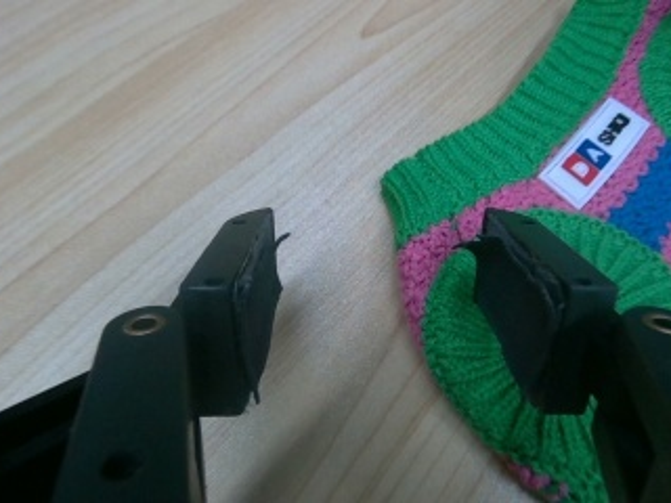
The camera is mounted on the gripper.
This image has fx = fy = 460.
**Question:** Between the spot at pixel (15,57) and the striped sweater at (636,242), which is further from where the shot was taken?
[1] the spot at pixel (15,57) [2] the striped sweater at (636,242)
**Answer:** [1] the spot at pixel (15,57)

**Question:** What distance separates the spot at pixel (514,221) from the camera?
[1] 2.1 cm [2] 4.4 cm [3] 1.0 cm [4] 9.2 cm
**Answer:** [4] 9.2 cm

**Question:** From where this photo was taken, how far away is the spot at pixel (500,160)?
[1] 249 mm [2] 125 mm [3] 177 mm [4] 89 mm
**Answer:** [2] 125 mm

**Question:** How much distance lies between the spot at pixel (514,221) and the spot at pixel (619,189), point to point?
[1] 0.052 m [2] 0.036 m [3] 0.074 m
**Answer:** [1] 0.052 m

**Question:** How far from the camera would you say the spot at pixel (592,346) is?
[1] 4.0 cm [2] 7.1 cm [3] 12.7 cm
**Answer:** [2] 7.1 cm

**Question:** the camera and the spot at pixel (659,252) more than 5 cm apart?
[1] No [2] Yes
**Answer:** [2] Yes

